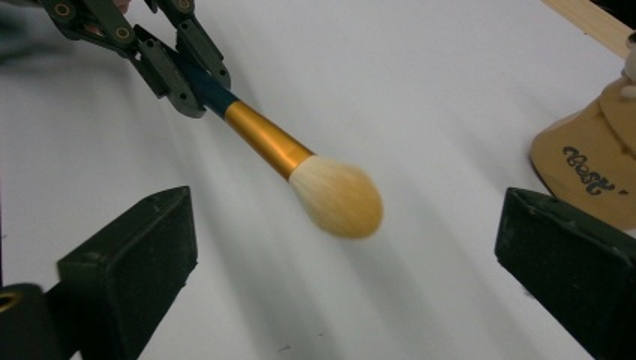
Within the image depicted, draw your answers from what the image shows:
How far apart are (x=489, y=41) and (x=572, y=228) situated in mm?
293

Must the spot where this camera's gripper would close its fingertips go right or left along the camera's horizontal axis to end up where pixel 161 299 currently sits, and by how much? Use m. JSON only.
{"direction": "left", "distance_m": 0.043}

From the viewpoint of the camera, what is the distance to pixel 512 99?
10.44 inches

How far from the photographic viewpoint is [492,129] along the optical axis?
0.810 ft

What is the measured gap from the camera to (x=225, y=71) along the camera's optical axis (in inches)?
6.50

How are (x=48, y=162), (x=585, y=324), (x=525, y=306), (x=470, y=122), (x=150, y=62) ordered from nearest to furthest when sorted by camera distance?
1. (x=585, y=324)
2. (x=150, y=62)
3. (x=525, y=306)
4. (x=48, y=162)
5. (x=470, y=122)

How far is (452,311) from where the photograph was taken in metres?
0.177

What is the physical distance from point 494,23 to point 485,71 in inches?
3.00

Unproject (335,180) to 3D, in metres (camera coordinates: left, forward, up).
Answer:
(-0.006, 0.116, 0.000)

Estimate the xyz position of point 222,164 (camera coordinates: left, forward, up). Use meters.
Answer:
(0.062, 0.216, 0.010)

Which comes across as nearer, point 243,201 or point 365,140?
point 243,201

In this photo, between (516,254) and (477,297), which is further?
(477,297)

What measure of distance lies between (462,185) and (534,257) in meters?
0.149

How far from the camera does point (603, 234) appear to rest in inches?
2.62

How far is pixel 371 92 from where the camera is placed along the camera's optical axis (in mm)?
259

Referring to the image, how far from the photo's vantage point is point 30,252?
0.585ft

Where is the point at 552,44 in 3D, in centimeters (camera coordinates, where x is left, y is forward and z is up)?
(-22.4, 30.7, 12.9)

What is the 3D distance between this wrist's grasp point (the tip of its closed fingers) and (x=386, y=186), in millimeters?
109

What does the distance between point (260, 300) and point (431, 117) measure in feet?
0.587

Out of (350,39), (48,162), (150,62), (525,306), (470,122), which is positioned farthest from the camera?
(350,39)

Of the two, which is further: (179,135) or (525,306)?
(179,135)

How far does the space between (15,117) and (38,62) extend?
57 millimetres

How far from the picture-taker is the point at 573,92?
0.902 feet

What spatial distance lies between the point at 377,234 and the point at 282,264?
0.059 meters

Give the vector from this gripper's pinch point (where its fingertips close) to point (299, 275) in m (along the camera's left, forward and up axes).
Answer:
(0.019, 0.070, -0.047)

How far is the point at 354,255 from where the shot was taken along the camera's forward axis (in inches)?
7.48

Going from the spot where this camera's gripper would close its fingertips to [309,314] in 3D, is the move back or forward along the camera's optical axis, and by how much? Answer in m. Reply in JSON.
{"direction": "forward", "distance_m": 0.060}
